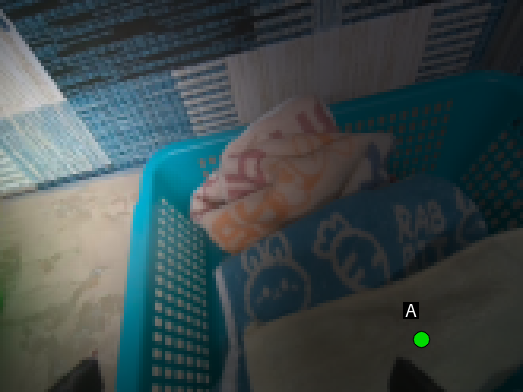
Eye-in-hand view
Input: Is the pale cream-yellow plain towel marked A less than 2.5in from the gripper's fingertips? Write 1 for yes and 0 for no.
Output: 0
